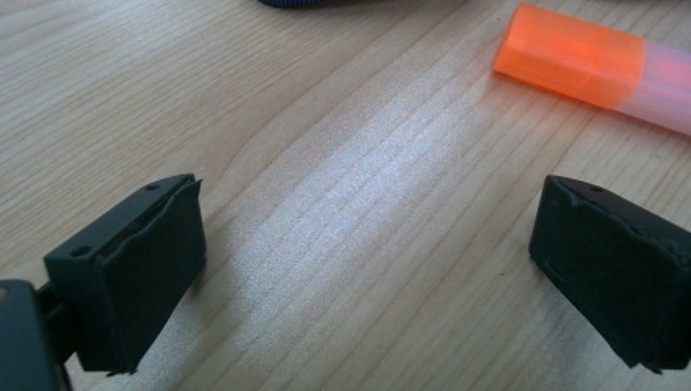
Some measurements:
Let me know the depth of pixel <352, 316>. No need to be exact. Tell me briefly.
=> From where the picture was taken, pixel <352, 316> is about 4 in away.
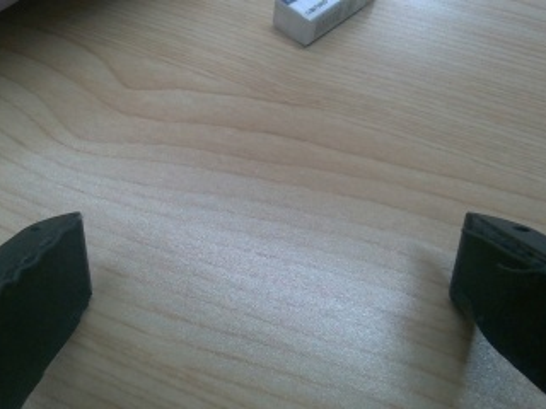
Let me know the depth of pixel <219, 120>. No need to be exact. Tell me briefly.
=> From where the picture was taken, pixel <219, 120> is about 5 in away.
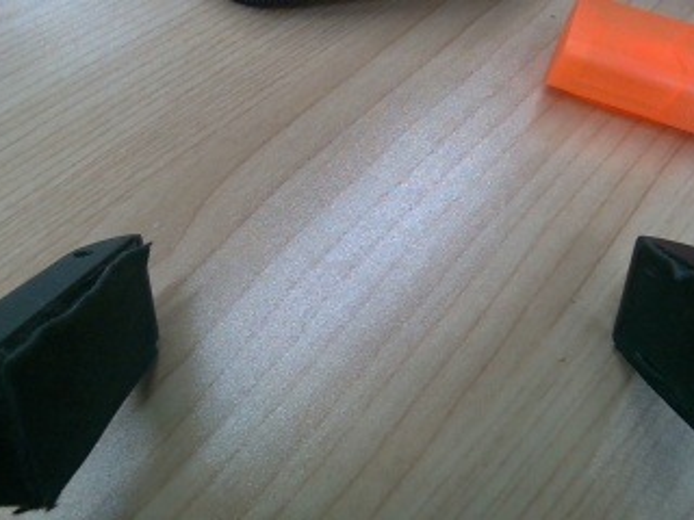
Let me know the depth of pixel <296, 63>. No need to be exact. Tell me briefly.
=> From where the picture was taken, pixel <296, 63> is about 5 in away.
